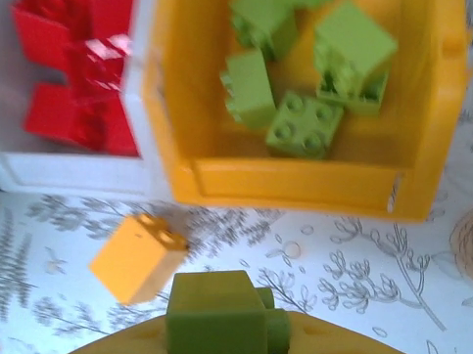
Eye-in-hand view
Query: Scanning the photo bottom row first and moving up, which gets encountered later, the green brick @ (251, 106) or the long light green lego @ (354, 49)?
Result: the long light green lego
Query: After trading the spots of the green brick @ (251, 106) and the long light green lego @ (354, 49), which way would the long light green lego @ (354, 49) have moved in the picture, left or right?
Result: left
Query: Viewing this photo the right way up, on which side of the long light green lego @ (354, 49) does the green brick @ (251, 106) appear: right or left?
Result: left
